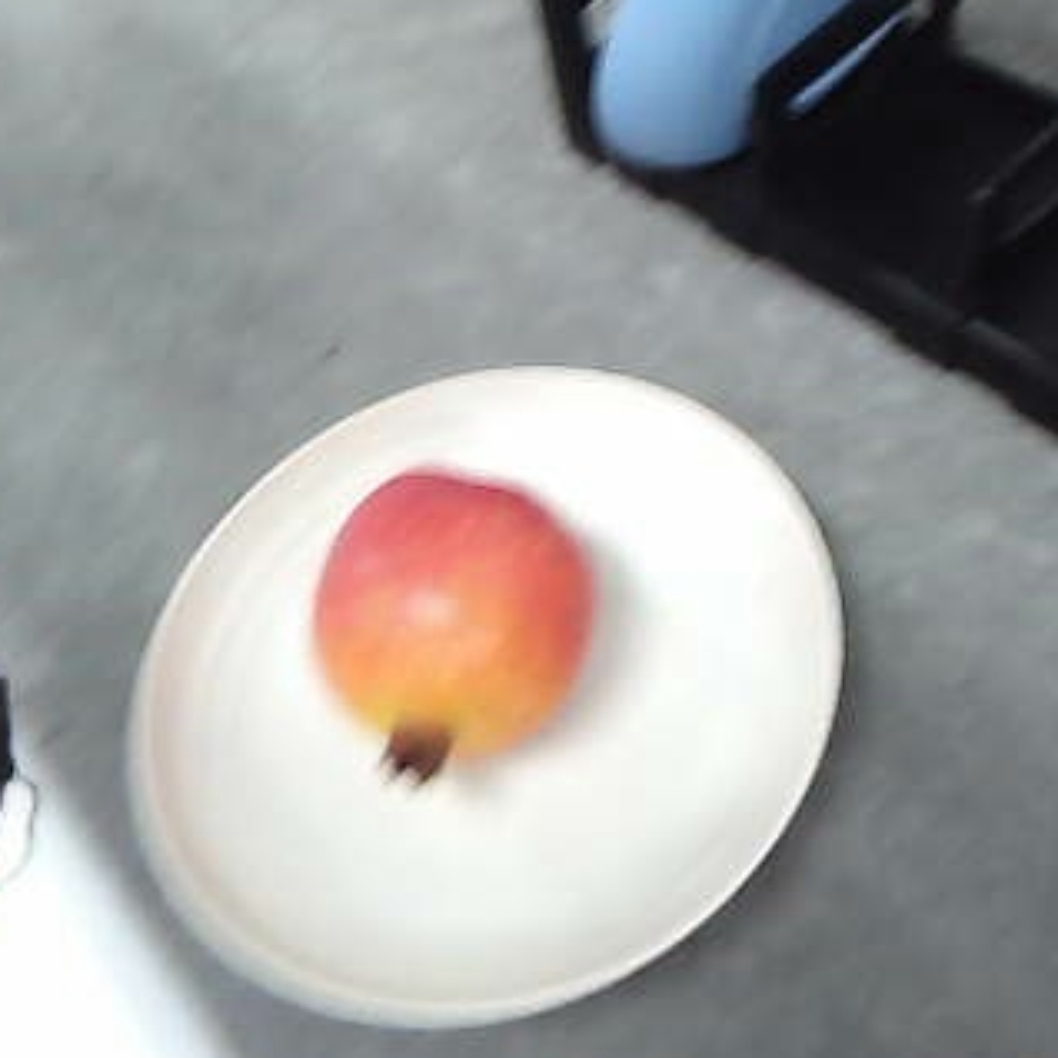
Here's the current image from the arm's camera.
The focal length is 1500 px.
Judging by the image, how wide do you think the wide off-white matte plate is, in cm? Round it. Leave out the unit.
21
In this picture, how far from the camera is the wide off-white matte plate, in cm? Round it. Leave out the unit.
42
